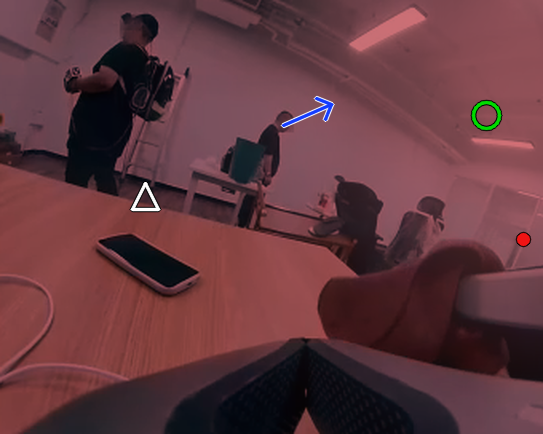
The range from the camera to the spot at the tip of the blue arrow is 4.0 m.
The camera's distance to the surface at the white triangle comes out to 3.1 m.
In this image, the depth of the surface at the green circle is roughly 3.4 m.
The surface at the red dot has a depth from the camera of 3.1 m.
